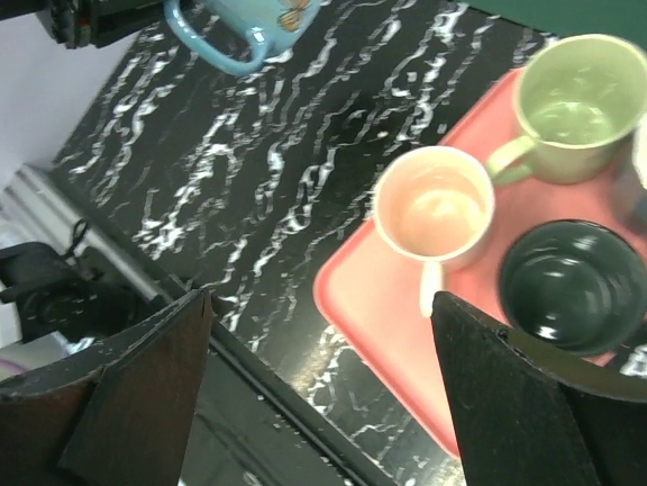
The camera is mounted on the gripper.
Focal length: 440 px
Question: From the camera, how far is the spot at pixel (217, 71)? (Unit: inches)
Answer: approximately 21.7 in

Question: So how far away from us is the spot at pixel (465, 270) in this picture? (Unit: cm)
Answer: approximately 38.9 cm

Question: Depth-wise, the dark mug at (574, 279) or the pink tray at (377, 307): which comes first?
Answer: the dark mug

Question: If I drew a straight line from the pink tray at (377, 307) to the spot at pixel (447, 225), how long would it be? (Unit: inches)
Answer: approximately 3.9 in

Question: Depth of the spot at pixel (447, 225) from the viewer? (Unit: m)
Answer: approximately 0.403 m

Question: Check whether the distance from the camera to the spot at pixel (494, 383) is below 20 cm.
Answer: yes

